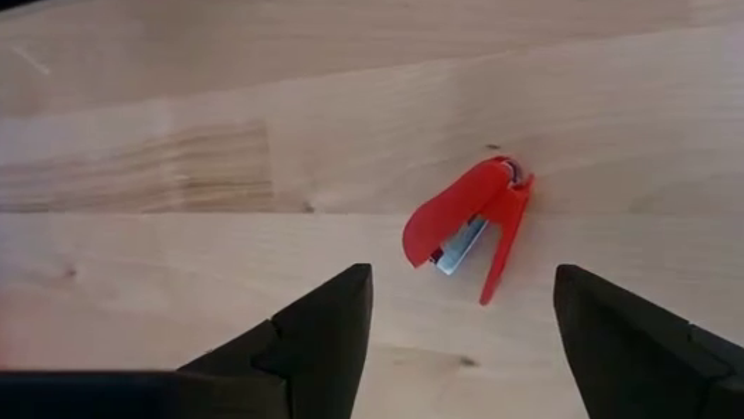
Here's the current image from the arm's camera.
the red stapler seen at x=468, y=228 target offset from fingertips - right: 0 centimetres; up: 0 centimetres; forward: 3 centimetres
